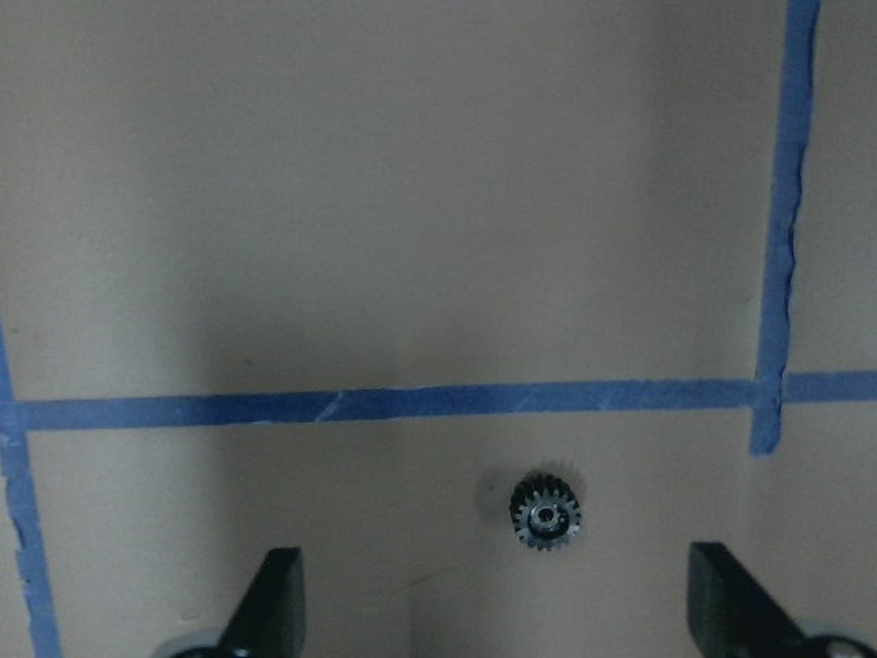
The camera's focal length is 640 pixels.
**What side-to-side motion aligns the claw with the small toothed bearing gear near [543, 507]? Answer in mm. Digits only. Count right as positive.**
+19

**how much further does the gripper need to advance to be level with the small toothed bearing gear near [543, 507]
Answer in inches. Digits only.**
1.7

